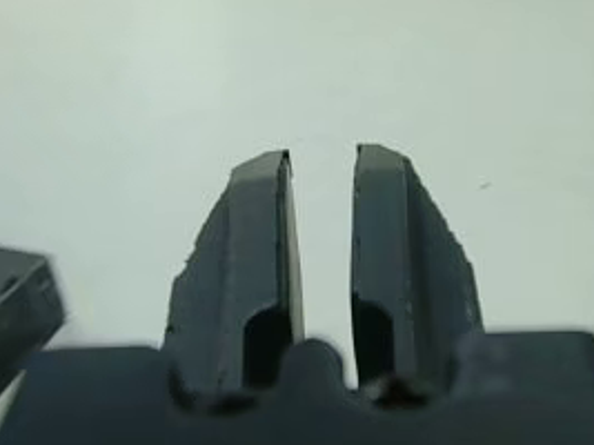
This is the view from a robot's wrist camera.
1. Farther one, pixel [292, 41] or pixel [361, 92]?
Between pixel [292, 41] and pixel [361, 92], the one lying at greater depth is pixel [292, 41].
2. Looking at this photo, is pixel [223, 136] farther from the camera than pixel [119, 221]? (Y/N)
Y
3. Checking: how far is pixel [116, 85] from my camera right now?
The range from the camera to pixel [116, 85] is 38.9 centimetres.
